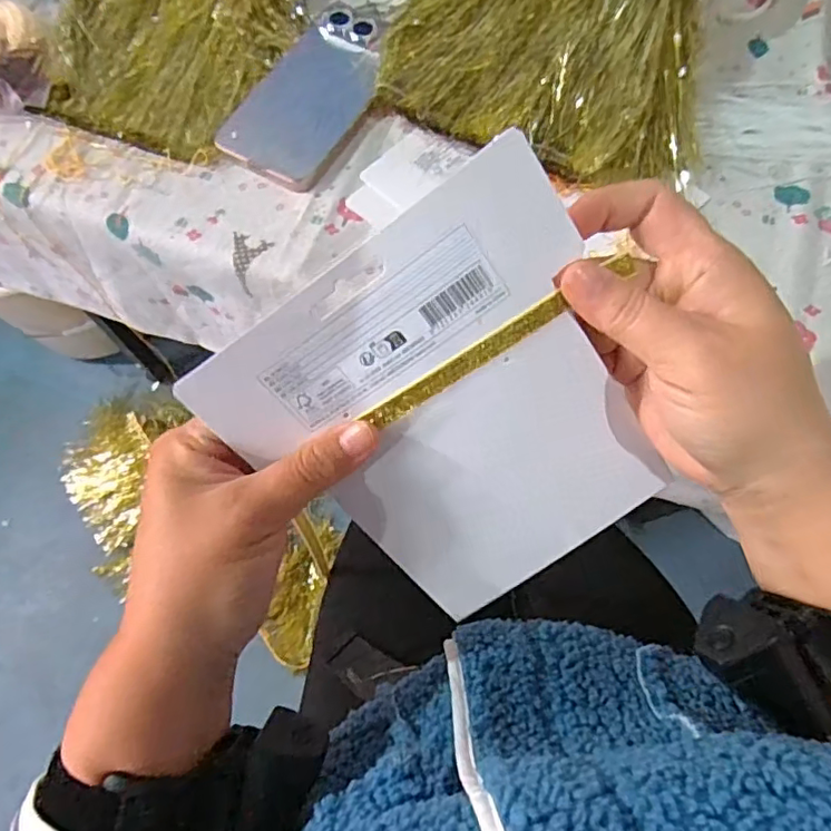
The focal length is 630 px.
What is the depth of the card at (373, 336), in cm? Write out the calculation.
Edge pixels: (187, 409), (531, 145)
Actual size parallel to the image plane: about 18.5 cm
Size in the image = sqrt((531 - 187)^2 + (409 - 145)^2) = 434 px
Depth = focal length * actual size / size in the image = 630 * 18.5 / 434 = 26.9 cm
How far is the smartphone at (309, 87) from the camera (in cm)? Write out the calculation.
Edge pixels: (378, 16), (249, 169)
Actual size parallel to the image plane: about 13.6 cm
Size in the image = sqrt((378 - 249)^2 + (169 - 16)^2) = 200 px
Depth = focal length * actual size / size in the image = 630 * 13.6 / 200 = 42.8 cm
